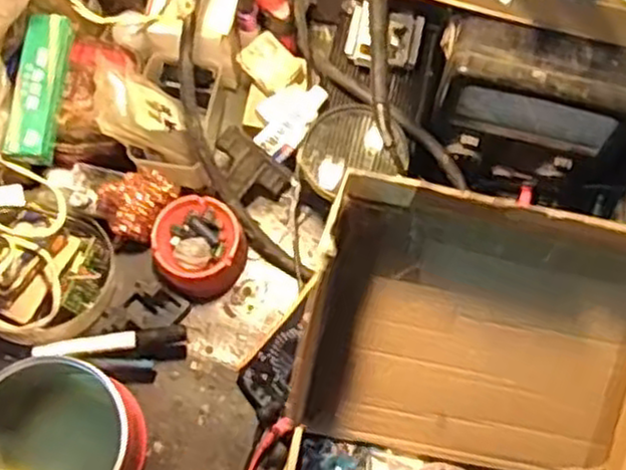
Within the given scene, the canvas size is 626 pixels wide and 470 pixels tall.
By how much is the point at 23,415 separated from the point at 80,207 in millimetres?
196

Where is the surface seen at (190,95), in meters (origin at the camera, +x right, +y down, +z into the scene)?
(-0.108, -0.122, 0.658)

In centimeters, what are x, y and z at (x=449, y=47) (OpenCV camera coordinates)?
(11.3, -15.4, 61.8)

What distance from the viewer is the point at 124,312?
0.697 metres

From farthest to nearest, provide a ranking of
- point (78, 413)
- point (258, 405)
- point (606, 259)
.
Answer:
point (78, 413) → point (258, 405) → point (606, 259)

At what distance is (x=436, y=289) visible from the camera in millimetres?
570

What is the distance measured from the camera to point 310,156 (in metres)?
0.697

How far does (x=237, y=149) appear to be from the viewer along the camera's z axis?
709mm

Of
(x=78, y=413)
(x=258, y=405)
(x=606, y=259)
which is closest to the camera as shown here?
(x=606, y=259)

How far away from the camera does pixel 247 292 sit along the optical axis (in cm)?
71.3

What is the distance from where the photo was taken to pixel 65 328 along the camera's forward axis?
668 mm

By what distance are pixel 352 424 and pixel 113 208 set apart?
30.3 cm

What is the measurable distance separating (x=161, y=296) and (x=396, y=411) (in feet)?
0.808

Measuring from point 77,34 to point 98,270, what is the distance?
0.779 feet

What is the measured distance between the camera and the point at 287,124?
0.704 m

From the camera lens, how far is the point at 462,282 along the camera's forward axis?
22.36 inches

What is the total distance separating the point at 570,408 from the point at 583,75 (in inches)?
10.09

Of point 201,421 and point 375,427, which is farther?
point 201,421

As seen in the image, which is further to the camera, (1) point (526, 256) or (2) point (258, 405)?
(2) point (258, 405)

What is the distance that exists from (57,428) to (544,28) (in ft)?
1.838

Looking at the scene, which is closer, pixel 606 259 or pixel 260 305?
pixel 606 259

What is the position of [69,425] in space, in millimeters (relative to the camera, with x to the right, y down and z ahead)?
(-234, 183, 721)

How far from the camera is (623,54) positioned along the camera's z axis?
0.593 meters
